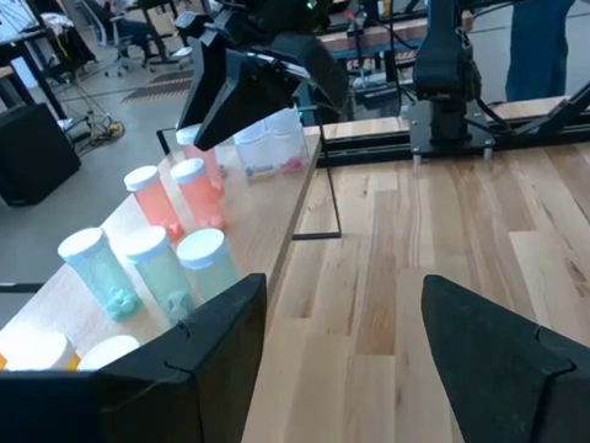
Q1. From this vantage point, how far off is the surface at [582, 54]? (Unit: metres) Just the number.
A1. 2.517

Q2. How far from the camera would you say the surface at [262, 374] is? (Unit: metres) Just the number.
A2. 0.391

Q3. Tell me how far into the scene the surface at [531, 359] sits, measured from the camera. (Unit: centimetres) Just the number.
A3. 6.2

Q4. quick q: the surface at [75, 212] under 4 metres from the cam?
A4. yep

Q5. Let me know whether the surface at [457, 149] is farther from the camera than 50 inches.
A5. nope

